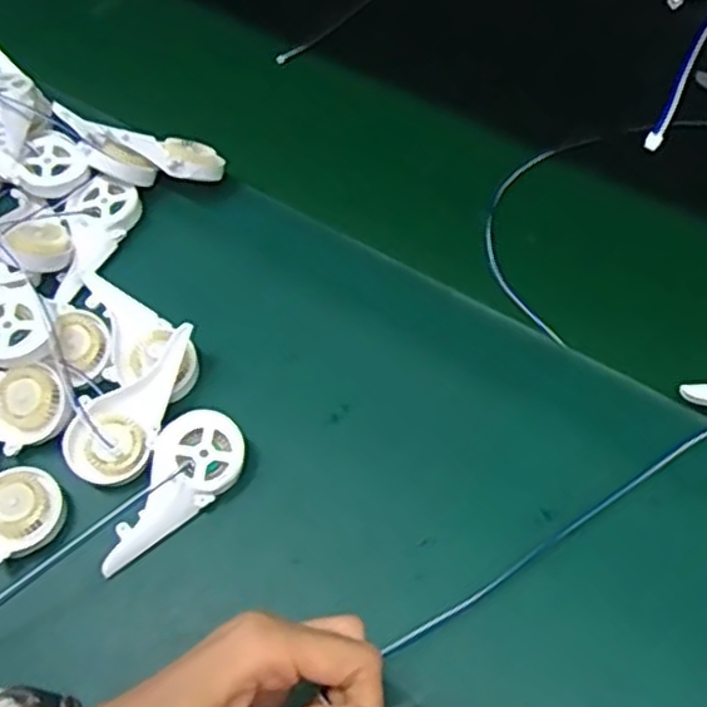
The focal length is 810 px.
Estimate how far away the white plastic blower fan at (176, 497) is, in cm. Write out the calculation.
Endpoints: (100, 567), (246, 447)
Actual span ≈ 9.7 cm
Apparent span = sqrt((246 - 100)^2 + (567 - 447)^2) = 189 px
Depth = focal length * actual span / apparent span = 810 * 9.7 / 189 = 41.6 cm
